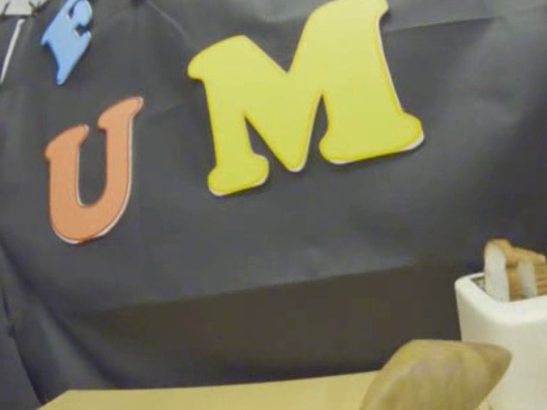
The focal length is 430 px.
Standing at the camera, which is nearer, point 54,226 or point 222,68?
point 222,68

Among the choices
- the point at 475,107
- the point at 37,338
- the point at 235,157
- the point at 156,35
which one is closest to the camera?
the point at 475,107

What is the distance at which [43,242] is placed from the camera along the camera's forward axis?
0.93 meters

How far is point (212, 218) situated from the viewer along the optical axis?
0.70 metres

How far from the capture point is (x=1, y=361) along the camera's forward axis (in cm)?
93.0

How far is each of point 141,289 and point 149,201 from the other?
181 millimetres

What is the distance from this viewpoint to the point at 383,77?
0.58 metres

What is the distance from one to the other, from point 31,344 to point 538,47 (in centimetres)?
125.6

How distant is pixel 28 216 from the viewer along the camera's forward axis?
965mm

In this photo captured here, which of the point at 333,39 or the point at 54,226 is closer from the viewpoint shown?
the point at 333,39

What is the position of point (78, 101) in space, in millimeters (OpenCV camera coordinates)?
(-461, -308, 919)

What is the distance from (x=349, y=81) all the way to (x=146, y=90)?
41.5 cm

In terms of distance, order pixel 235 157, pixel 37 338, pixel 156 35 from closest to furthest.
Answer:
pixel 235 157
pixel 156 35
pixel 37 338

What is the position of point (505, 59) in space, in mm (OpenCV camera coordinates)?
(285, -246, 492)

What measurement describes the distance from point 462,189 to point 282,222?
10.34 inches

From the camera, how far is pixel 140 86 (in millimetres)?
822

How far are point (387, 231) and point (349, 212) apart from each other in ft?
0.20

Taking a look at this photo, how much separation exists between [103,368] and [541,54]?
103.2 centimetres

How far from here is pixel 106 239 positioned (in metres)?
0.82

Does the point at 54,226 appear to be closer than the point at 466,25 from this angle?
No

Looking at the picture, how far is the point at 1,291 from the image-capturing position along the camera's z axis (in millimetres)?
981

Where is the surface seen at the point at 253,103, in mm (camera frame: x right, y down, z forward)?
(-36, -186, 675)

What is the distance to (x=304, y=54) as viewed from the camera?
0.64 meters
